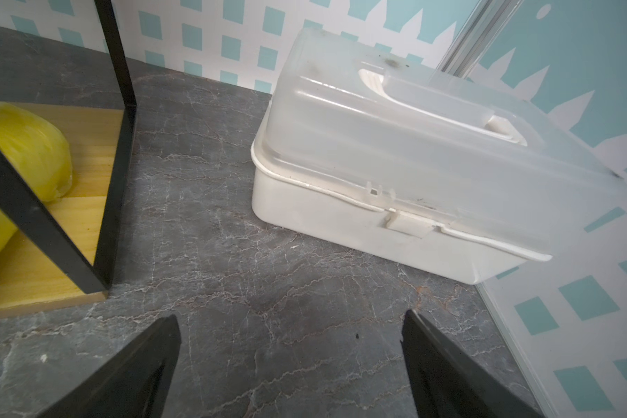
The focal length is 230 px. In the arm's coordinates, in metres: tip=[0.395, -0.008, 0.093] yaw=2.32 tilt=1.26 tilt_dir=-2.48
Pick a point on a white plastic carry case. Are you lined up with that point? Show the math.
White plastic carry case: at (392, 152)
Going straight down, the gripper lands at: (258, 378)
Offset right in the image ≈ 0.062 m
Offset up in the image ≈ 0.099 m
Image right, in the arm's axes = (cos(yaw), sin(yaw)) = (cos(2.32), sin(2.32)) = (-0.681, 0.732)
Image up, in the arm's axes = (-sin(yaw), cos(yaw)) = (-0.732, -0.681)
Move = offset right · image right + offset up · image up = 0.062 · (-0.681, 0.732) + 0.099 · (-0.732, -0.681) = (-0.115, -0.022) m
Target = tip + move = (0.395, -0.008) + (-0.115, -0.022) = (0.280, -0.030) m
Length of the move = √((-0.115)² + (-0.022)²) = 0.117 m
Lined up (within 0.02 m)? 0.117 ≥ 0.02, so no
